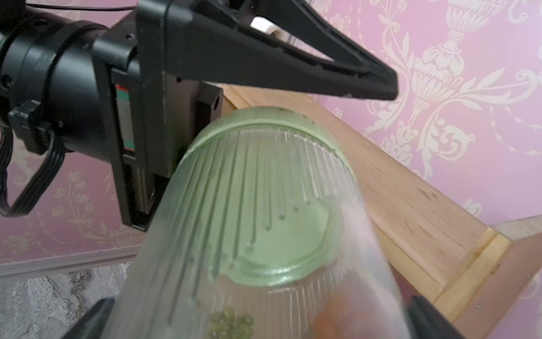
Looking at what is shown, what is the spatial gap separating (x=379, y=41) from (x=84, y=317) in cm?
59.6

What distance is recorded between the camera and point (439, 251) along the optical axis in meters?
0.284

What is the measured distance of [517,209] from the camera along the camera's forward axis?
17.68 inches

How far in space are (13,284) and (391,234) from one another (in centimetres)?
61.7

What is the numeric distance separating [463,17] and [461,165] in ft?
0.656

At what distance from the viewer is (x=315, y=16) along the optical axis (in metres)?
0.128

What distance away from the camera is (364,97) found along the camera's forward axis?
117 mm

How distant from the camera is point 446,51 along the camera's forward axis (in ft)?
1.643

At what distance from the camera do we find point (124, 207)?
0.157 metres

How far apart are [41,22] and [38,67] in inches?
0.92

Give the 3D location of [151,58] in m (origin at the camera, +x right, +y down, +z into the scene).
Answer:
(-0.037, -0.032, 0.100)

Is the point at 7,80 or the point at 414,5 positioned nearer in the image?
the point at 7,80

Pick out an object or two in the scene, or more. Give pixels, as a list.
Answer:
- wide ribbed clear jar [269, 226]
- pale green lid [263, 136]

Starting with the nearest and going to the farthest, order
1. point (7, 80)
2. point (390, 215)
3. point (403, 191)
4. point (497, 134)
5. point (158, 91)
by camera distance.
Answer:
point (158, 91), point (7, 80), point (390, 215), point (403, 191), point (497, 134)

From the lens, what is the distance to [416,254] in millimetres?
264

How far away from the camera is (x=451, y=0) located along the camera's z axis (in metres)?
0.494

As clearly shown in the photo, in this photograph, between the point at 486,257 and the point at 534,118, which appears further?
the point at 534,118

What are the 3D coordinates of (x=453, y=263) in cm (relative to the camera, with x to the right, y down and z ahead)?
(13.9, 6.5, 27.9)
